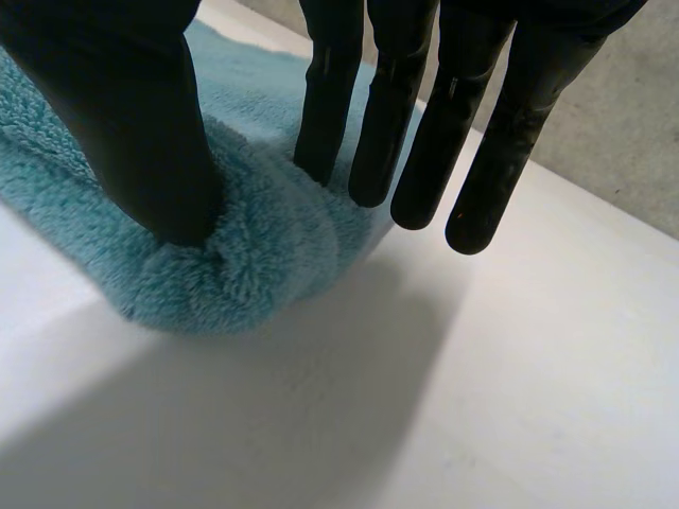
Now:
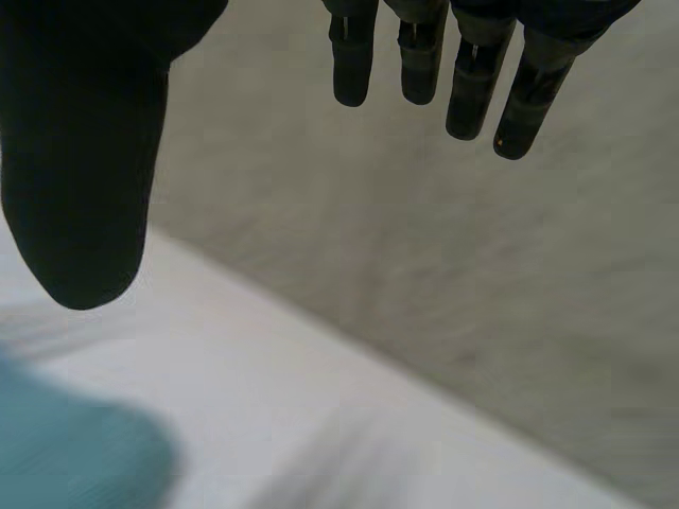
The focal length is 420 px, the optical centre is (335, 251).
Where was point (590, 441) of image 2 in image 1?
[623, 171]
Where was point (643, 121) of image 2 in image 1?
out of view
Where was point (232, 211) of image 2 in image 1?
out of view
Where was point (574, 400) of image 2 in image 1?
[616, 127]
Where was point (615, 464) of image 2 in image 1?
[644, 193]
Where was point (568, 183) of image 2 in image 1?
out of view
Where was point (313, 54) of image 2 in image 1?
out of view
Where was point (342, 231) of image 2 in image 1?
out of view
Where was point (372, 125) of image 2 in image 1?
out of view
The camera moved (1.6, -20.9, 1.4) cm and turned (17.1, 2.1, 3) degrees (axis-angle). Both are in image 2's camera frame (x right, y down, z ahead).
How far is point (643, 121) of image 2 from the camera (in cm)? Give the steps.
In image 1: out of view, so can't triangulate
Depth ≈ 48.8 cm
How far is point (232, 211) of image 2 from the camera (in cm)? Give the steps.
In image 1: out of view, so can't triangulate
Depth ≈ 74.9 cm
